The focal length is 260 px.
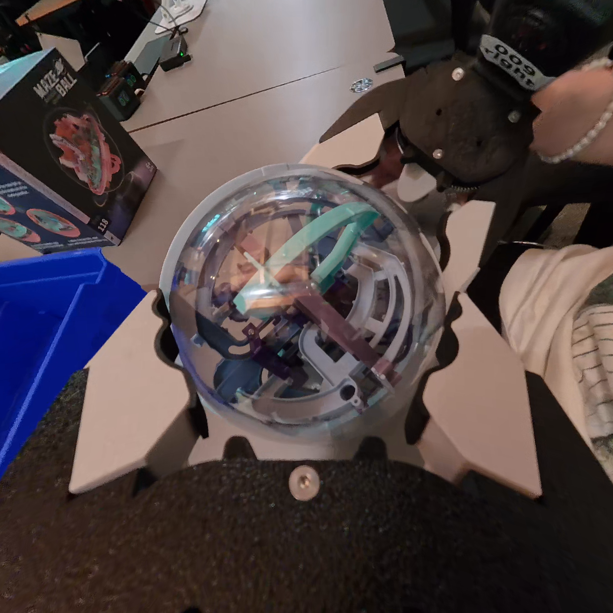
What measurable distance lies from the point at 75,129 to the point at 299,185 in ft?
1.288

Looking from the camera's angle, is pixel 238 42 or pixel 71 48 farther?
pixel 71 48

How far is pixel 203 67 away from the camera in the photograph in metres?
0.609

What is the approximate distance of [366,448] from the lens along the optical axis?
5.9cm

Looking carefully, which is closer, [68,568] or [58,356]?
[68,568]

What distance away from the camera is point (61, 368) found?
18.4 cm

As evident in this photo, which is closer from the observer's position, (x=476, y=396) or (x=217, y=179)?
(x=476, y=396)

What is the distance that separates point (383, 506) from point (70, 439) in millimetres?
71

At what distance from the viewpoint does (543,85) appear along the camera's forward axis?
125mm

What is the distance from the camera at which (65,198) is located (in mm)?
318

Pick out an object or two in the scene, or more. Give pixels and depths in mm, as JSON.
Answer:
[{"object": "maze ball", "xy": [305, 308], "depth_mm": 106}, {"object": "tabletop", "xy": [252, 109], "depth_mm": 460}]

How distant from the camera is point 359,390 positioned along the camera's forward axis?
11.3 centimetres

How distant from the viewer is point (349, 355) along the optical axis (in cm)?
11.2

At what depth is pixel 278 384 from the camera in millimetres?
113

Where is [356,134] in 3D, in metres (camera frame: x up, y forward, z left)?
(0.112, 0.167, -0.033)

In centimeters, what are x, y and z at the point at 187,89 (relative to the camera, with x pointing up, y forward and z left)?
(48.6, 57.6, 26.7)

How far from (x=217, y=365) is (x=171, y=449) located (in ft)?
0.177

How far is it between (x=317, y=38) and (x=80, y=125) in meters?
0.478
